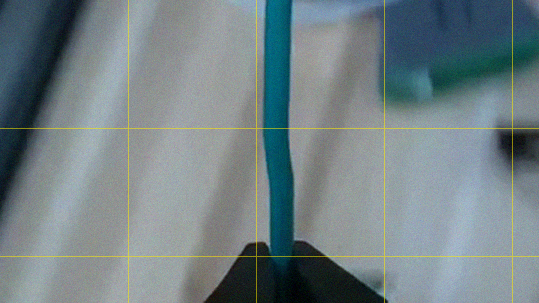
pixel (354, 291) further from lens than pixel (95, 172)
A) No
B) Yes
A) No
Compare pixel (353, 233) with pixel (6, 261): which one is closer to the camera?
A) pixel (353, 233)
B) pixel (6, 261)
A) pixel (353, 233)
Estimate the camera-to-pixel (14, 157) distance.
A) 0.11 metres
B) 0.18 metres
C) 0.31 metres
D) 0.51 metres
C) 0.31 metres
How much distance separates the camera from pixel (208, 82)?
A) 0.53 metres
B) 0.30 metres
B) 0.30 metres
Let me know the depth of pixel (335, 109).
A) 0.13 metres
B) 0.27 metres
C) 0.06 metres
B) 0.27 metres
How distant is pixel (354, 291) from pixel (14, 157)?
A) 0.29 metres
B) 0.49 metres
A) 0.29 metres
